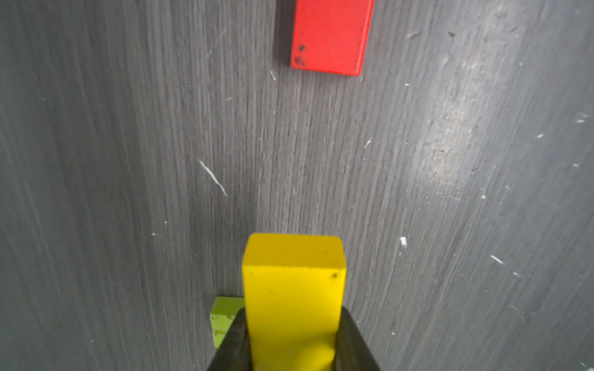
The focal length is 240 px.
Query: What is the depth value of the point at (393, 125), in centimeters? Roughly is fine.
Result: 12
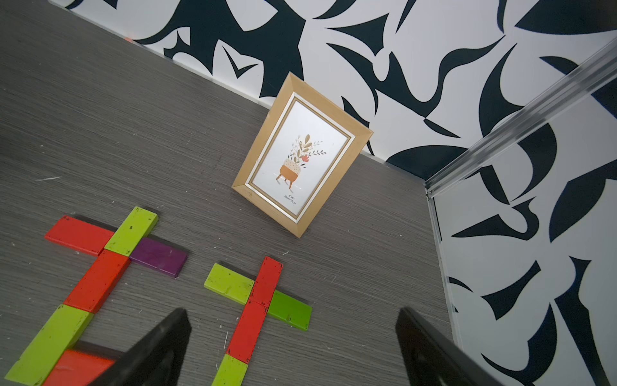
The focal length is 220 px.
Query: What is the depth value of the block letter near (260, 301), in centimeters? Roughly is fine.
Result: 29
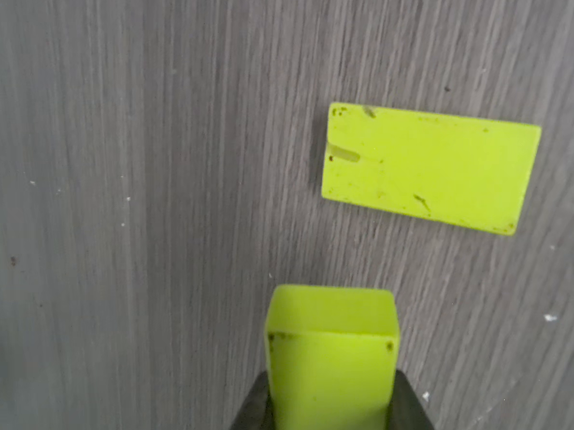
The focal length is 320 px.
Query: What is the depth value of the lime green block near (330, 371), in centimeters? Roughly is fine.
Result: 7
